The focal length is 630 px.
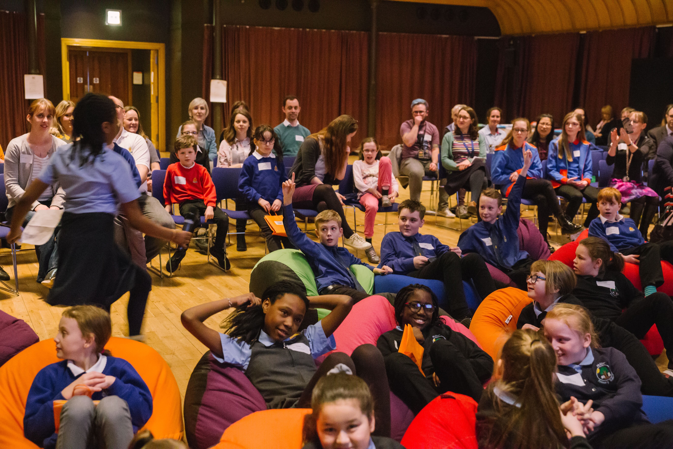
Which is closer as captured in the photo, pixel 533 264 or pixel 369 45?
pixel 533 264

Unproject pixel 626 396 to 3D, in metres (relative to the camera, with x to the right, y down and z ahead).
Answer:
(1.11, 0.66, 2.41)

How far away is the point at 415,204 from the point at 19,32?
27.6ft

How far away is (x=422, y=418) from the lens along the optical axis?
239 centimetres

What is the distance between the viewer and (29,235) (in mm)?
2594

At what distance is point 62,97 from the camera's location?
34.3 feet

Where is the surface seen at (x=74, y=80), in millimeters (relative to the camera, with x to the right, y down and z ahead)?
(-4764, -2619, 11445)

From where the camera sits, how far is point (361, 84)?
12727 mm

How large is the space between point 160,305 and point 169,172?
51.1 inches

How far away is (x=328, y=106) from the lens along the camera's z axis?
41.2 feet

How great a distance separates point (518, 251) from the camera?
4.45m

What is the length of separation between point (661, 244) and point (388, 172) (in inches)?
96.8

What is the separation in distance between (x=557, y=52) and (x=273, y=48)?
5343mm

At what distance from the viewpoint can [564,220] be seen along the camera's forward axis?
6160 millimetres

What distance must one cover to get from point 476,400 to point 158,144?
10.3 m

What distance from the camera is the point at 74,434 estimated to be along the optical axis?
204cm

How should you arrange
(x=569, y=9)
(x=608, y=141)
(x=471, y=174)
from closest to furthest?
1. (x=471, y=174)
2. (x=608, y=141)
3. (x=569, y=9)

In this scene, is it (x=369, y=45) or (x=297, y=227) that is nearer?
(x=297, y=227)

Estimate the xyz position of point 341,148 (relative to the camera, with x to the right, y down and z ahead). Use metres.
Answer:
(0.05, -0.68, 5.64)

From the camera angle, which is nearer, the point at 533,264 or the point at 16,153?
the point at 533,264

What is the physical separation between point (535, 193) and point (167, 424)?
4838 mm

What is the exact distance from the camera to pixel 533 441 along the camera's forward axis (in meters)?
1.95

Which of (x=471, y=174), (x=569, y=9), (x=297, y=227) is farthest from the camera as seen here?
(x=569, y=9)
